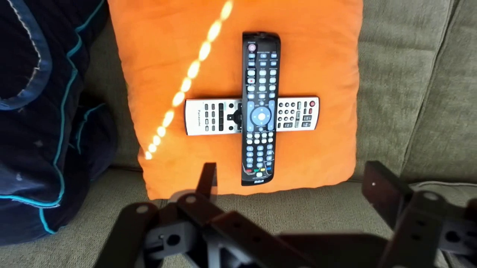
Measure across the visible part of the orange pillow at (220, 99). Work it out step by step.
Physical span ≈ 34.5 cm
Edge pixels: (128, 99), (356, 99)
Span in the image = 356 - 128 = 228 px
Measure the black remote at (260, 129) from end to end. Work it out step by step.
Physical span ≈ 20.0 cm
Edge pixels: (260, 184), (261, 32)
Span in the image = √((261 - 260)² + (184 - 32)²) = 152 px
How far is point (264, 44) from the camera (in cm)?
31.4
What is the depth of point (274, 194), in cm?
54.3
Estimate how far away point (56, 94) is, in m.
0.37
